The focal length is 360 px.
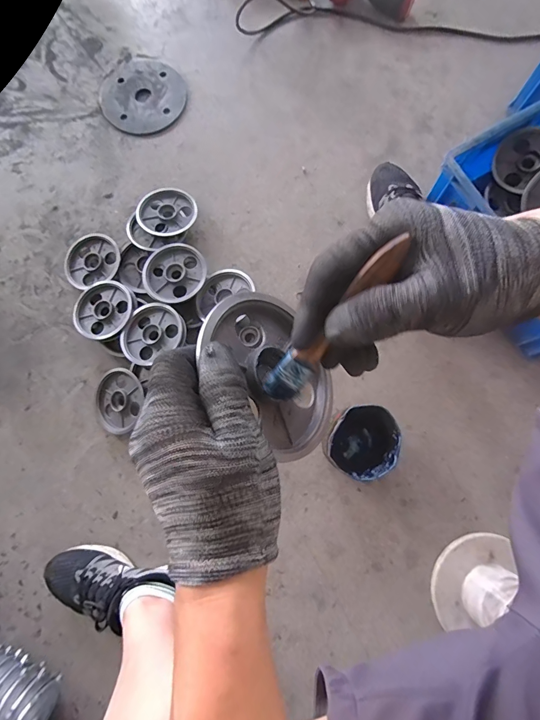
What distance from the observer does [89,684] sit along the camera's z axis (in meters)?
0.634

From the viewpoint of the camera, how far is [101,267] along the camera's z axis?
30.26 inches

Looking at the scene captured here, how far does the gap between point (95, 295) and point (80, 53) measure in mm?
639

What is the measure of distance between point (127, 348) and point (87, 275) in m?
0.210

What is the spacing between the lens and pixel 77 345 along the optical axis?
74.8 cm

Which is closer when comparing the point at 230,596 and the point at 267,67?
the point at 230,596

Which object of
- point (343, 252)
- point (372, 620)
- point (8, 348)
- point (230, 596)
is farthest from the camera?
point (8, 348)

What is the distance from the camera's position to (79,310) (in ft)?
2.425

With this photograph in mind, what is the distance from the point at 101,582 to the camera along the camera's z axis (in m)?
0.581

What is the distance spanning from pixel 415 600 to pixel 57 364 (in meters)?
0.831

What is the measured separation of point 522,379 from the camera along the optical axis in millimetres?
713

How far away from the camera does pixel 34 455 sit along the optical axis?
70.9 cm

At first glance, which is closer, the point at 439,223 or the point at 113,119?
the point at 439,223

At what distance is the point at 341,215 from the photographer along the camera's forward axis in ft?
2.624

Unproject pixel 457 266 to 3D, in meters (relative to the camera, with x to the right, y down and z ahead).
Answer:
(0.091, -0.045, 0.177)

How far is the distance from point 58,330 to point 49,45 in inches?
28.62

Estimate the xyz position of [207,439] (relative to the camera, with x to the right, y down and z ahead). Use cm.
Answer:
(-3.2, 4.1, 18.5)

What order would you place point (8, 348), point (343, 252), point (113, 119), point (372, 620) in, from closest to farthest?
point (343, 252), point (372, 620), point (8, 348), point (113, 119)

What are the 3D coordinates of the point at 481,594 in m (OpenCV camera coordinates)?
(0.346, 0.383, 0.578)

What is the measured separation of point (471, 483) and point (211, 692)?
0.669 meters

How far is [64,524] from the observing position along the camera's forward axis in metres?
0.678

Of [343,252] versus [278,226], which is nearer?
[343,252]

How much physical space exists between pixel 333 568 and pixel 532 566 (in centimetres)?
35.4
